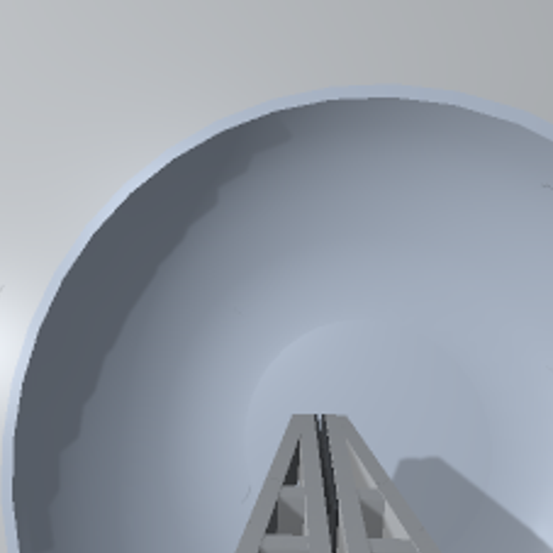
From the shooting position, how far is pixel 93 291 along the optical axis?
15.6 cm

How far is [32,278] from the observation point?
199 mm

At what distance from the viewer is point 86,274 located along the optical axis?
0.153 meters

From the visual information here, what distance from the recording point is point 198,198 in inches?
6.19

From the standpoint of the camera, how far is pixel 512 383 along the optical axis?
15.2 cm

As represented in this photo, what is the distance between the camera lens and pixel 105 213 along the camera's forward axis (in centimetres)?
14.9

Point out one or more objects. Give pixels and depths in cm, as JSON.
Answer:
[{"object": "bowl", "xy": [471, 386], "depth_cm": 15.4}]

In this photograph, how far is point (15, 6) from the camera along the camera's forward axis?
0.729ft

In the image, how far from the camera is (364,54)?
0.182 m
